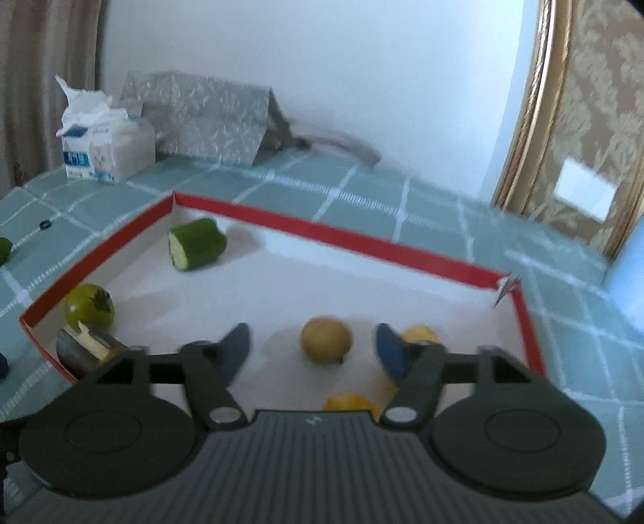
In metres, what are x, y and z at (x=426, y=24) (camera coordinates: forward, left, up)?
(0.460, -0.239, 0.487)

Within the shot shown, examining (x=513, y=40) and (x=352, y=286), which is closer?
(x=352, y=286)

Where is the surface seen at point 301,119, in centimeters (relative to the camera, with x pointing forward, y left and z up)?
(65.4, 2.6, 31.9)

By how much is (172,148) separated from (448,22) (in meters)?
0.599

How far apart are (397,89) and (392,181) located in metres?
0.269

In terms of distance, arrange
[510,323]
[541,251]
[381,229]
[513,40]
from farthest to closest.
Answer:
[513,40]
[541,251]
[381,229]
[510,323]

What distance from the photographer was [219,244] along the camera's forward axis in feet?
0.740

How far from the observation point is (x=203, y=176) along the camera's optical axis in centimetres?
37.6

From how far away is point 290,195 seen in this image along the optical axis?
0.358 meters

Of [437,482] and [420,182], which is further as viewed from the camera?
[420,182]

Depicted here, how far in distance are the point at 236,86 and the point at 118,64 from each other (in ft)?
2.450

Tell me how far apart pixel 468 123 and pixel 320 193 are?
0.426m

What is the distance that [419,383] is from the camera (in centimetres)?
6.8

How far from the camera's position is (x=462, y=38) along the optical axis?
45.0 cm

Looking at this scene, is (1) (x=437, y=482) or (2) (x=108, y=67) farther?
(2) (x=108, y=67)

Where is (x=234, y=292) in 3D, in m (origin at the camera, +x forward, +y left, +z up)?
(0.210, 0.057, -0.026)

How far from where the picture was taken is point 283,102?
64.5 cm

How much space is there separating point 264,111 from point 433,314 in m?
0.336

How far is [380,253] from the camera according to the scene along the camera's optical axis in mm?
239

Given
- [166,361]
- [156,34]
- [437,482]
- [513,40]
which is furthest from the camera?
[156,34]

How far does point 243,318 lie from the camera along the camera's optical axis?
0.193m

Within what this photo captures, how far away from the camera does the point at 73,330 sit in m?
0.148

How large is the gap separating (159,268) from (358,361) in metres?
0.166
